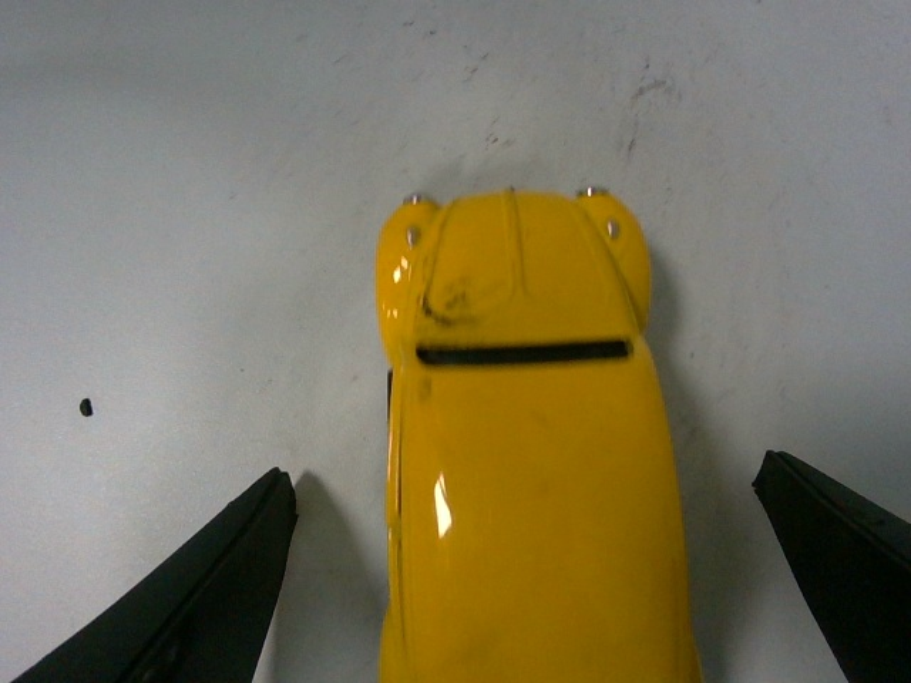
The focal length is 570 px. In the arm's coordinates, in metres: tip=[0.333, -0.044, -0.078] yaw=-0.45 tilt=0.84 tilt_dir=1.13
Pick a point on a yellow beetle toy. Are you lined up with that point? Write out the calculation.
Yellow beetle toy: at (530, 471)
Spot straight below the gripper: (500, 475)
Error right in the image ~ 0.002 m
Error up in the image ~ -0.002 m
Image right, in the arm's axes = (cos(yaw), sin(yaw)) = (cos(-0.45), sin(-0.45)) = (0.900, -0.435)
Image up, in the arm's axes = (-sin(yaw), cos(yaw)) = (0.435, 0.900)
Move = error right * image right + error up * image up = 0.002 * (0.900, -0.435) + (-0.002) * (0.435, 0.900) = (0.001, -0.003) m
Target = tip + move = (0.333, -0.044) + (0.001, -0.003) = (0.334, -0.047) m
Length of the move = sqrt(0.001**2 + (-0.003)**2) = 0.003 m
Lined up (within 0.02 m)? 0.003 < 0.02, so yes
